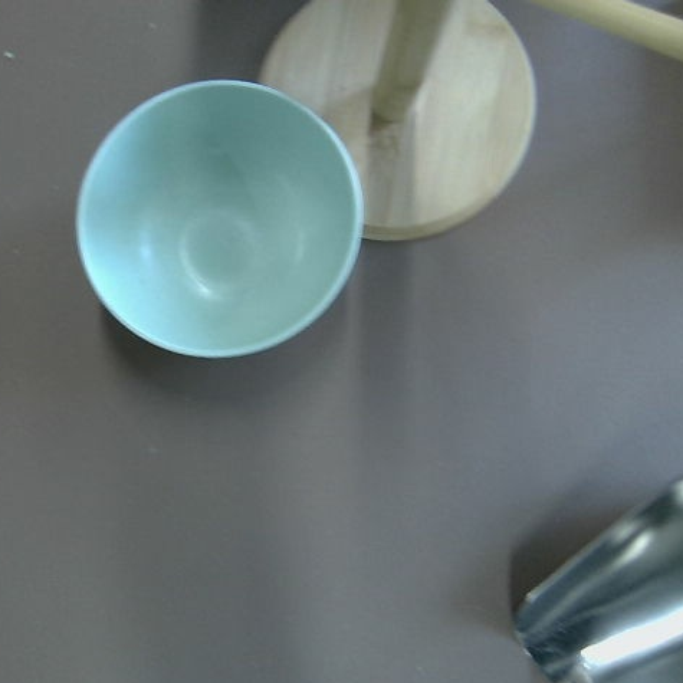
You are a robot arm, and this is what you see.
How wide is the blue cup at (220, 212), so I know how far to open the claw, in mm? Around 140 millimeters.
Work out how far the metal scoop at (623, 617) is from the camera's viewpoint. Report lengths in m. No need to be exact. Around 0.33 meters.
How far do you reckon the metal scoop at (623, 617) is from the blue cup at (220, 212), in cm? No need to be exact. Around 29 centimeters.
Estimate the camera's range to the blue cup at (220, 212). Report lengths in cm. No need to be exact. Around 37 centimeters.
